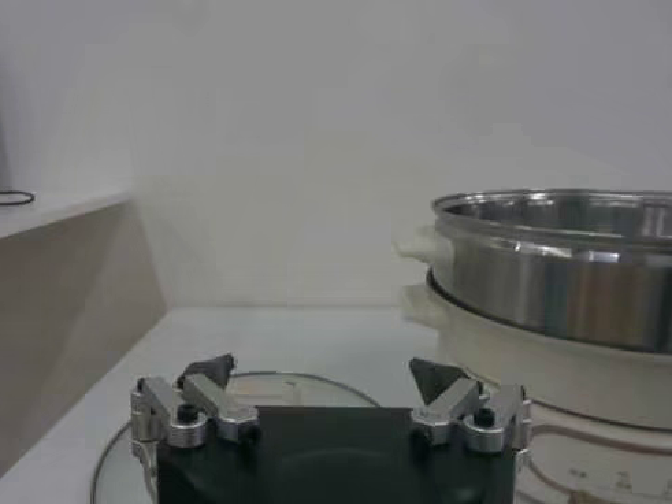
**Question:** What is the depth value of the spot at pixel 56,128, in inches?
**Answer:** 29.1

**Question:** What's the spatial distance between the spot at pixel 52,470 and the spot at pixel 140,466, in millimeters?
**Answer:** 82

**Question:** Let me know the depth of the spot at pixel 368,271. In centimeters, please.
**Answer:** 79.0

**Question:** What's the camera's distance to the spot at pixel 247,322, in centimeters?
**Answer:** 71.5

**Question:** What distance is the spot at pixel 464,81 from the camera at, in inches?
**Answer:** 28.3

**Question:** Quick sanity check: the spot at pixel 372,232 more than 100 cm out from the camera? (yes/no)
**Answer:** no

